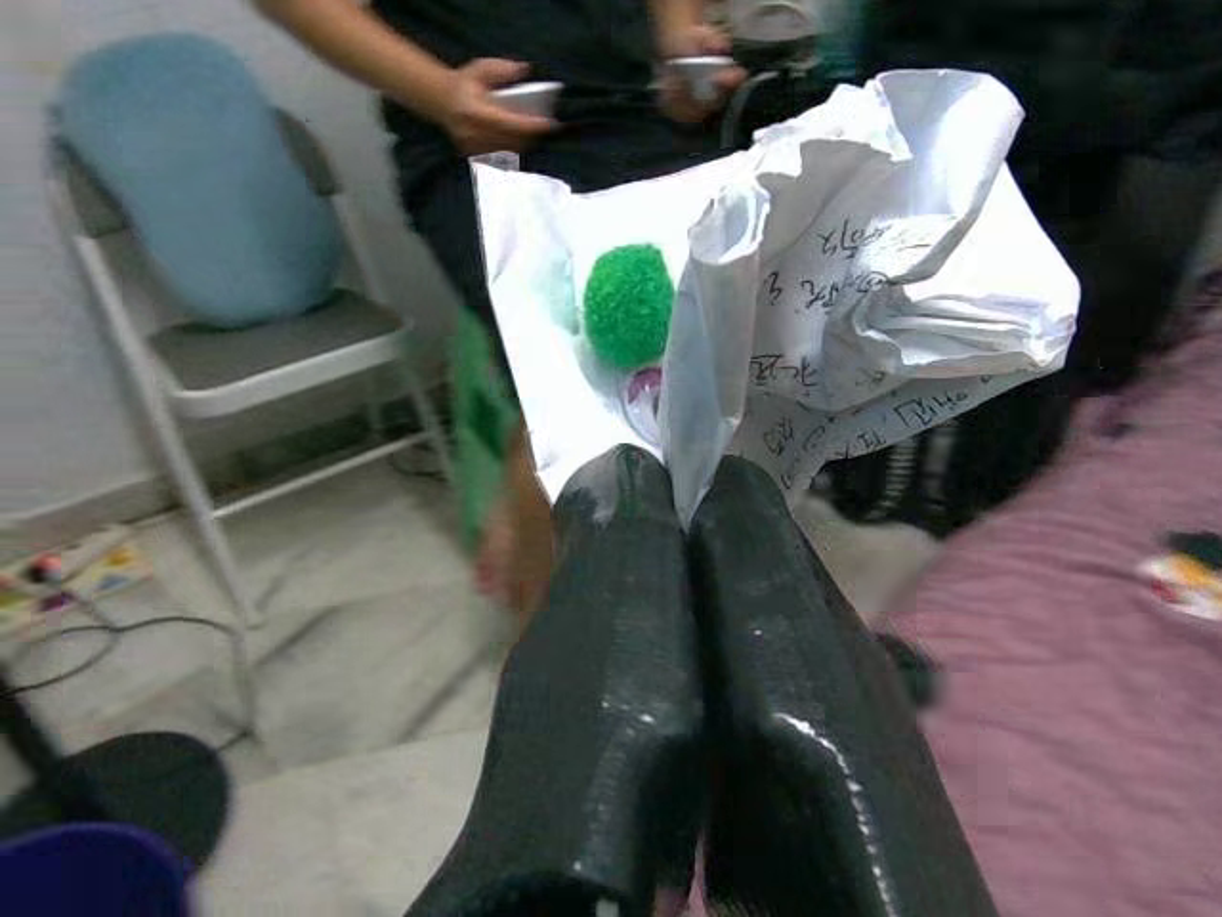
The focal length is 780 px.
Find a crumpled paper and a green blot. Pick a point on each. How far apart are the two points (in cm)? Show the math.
Crumpled paper: pixel (841, 287), depth ≈ 10.5 cm
Green blot: pixel (629, 304), depth ≈ 11.6 cm
Gap across the image ≈ 2.8 cm
Depth gap = 11.6 - 10.5 = 1.1 cm
Straight-line distance = √(gap across the image² + depth gap²) = √(2.8² + 1.1²) = 3.0 cm
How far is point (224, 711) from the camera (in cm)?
104.6
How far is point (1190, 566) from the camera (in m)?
0.59
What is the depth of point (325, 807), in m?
0.92
